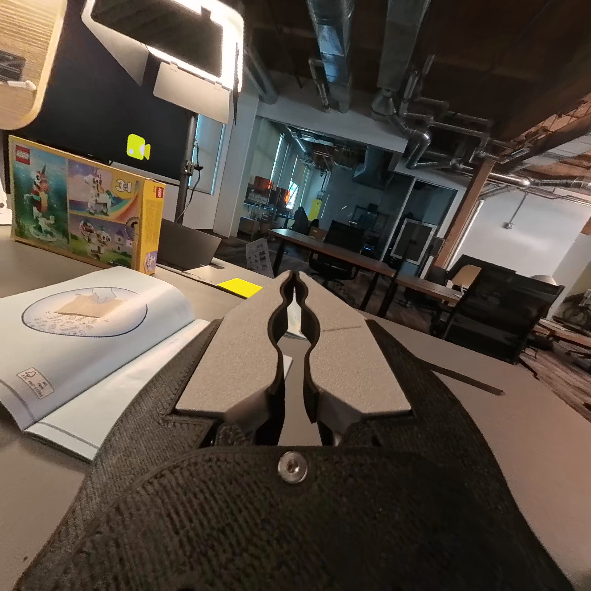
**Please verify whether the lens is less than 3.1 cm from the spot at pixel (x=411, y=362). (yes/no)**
no

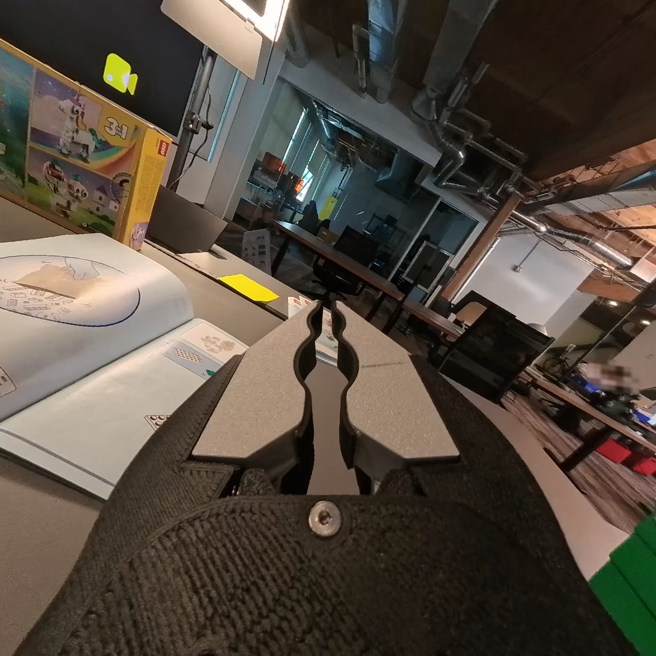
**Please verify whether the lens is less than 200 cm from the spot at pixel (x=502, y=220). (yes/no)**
no

